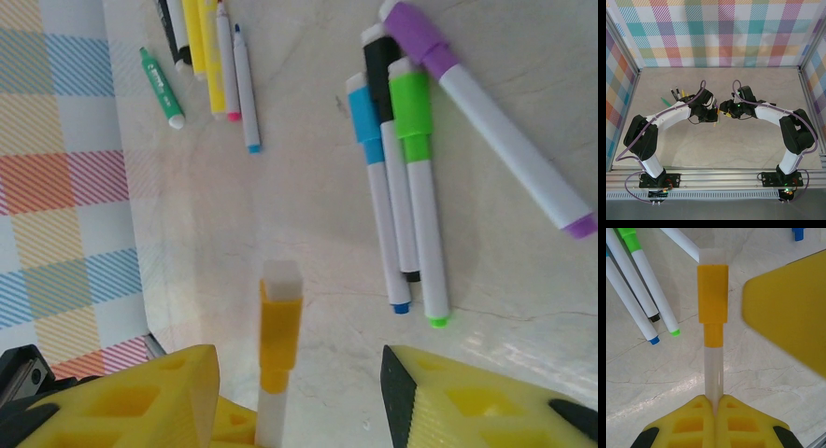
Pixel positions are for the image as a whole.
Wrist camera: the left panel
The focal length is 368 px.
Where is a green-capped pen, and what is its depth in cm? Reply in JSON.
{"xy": [422, 210], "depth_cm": 15.8}
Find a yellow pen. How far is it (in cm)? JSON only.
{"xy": [201, 56], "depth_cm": 28.1}
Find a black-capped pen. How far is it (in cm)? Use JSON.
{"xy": [397, 219], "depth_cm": 16.5}
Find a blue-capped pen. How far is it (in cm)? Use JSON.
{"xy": [379, 215], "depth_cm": 17.4}
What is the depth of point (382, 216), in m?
0.171
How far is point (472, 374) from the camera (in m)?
0.072
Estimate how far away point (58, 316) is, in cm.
59.9
